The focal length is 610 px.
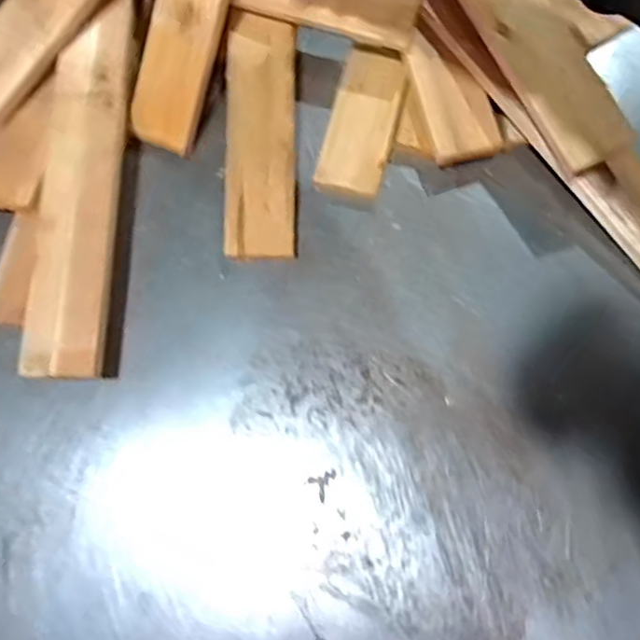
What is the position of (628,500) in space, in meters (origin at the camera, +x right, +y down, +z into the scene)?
(0.238, 0.137, 0.464)

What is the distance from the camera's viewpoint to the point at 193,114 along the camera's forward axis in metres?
0.553

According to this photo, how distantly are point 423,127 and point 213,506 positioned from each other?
0.368 meters

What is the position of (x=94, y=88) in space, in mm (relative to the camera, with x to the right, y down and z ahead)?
(-199, -210, 548)

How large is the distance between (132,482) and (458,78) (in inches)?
17.37

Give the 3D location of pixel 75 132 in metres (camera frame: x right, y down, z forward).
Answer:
(-0.211, -0.165, 0.539)

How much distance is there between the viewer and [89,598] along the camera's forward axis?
1.594 ft

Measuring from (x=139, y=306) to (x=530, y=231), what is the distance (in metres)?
0.349

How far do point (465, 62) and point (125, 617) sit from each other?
0.530 meters

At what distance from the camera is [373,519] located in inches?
19.09

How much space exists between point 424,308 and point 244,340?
156mm

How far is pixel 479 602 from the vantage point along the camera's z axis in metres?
0.462

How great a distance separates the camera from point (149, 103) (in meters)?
0.561

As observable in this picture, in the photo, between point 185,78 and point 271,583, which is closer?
point 271,583

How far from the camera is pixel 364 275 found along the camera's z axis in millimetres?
531

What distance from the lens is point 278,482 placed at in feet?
1.634

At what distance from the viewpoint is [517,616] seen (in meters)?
0.457

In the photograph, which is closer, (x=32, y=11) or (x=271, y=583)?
(x=271, y=583)

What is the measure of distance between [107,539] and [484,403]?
0.313 m

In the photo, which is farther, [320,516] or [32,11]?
[32,11]

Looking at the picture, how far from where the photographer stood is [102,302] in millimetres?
509
